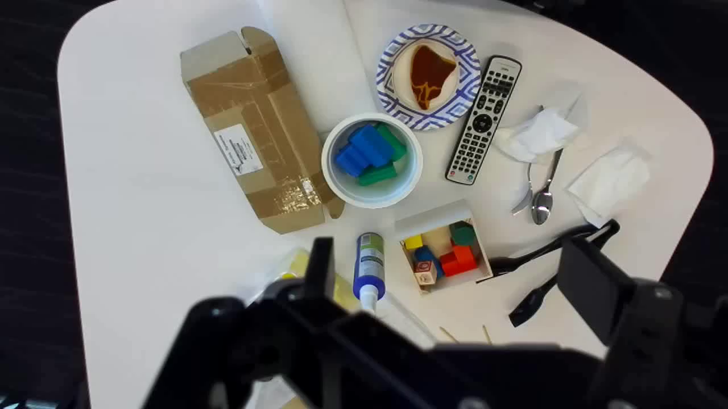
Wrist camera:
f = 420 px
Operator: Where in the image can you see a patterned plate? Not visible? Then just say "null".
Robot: (388, 85)
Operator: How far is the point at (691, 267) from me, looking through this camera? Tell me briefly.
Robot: 1.69 m, roughly.
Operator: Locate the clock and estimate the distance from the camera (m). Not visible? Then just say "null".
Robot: null
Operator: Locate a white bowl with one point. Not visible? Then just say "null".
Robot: (412, 176)
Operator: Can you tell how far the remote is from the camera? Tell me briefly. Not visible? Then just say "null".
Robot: The camera is 0.65 m from the remote.
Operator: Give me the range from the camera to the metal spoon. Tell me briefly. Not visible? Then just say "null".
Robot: Roughly 0.72 m.
